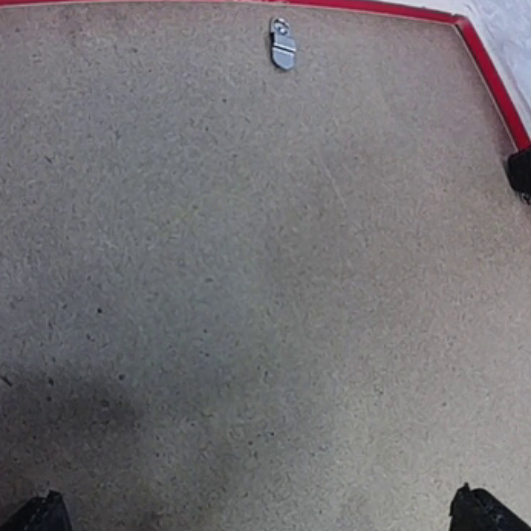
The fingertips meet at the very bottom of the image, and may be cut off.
**Question:** Forward gap along the gripper's pointing direction between gripper tips and the metal clip at column 285, row 48? Measure in centimetres.
**Answer:** 11.7 centimeters

**Question:** lateral offset of the metal clip at column 285, row 48 from the end effector's fingertips. Measure in centimetres.
**Answer:** 1.0 centimeters right

**Question:** In the wrist image, what vertical offset does the metal clip at column 285, row 48 have from the end effector's pointing axis? Measure in centimetres.
**Answer:** 7.5 centimeters up

